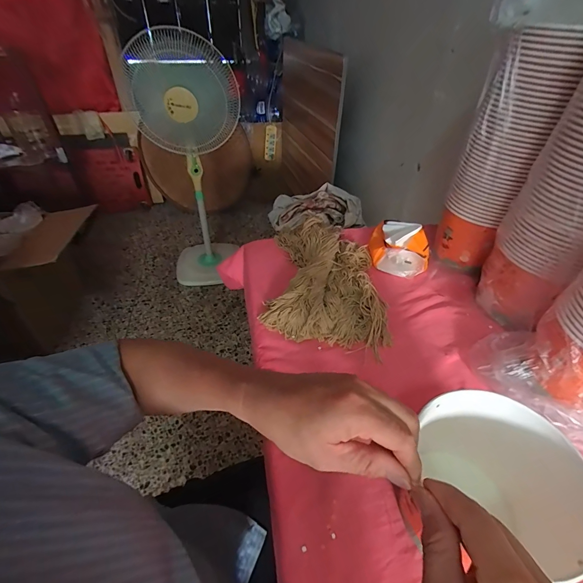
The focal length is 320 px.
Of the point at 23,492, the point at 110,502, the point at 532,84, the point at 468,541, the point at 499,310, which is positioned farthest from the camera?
the point at 499,310

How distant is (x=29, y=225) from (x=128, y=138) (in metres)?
1.05

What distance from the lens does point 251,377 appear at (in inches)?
11.87

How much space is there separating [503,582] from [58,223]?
167.2 cm

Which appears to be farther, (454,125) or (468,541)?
(454,125)

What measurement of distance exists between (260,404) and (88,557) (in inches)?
6.75

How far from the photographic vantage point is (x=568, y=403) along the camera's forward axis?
447 mm

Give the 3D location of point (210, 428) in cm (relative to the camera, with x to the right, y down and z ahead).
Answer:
(-31.0, 52.8, 123.6)

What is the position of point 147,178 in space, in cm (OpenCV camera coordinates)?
(-102.8, -80.5, 229.6)

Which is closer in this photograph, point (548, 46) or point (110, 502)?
point (110, 502)

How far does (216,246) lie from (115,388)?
1.88 m

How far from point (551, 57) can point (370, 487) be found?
2.146 feet

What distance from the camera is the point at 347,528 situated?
37.7cm

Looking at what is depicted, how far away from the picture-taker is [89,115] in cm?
206.7

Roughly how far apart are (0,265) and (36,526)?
1.36 meters

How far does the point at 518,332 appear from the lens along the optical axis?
573mm

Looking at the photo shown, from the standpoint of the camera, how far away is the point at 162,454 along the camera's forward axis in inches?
45.67

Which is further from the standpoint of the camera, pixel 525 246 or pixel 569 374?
pixel 525 246

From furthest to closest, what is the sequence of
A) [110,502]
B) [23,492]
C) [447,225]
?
[447,225] > [110,502] > [23,492]

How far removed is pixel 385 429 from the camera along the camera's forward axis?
9.15 inches

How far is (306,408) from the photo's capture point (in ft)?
0.83

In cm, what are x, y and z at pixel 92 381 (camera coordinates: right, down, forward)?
(-20.3, 9.2, 33.0)

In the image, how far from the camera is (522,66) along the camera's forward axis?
1.620 feet
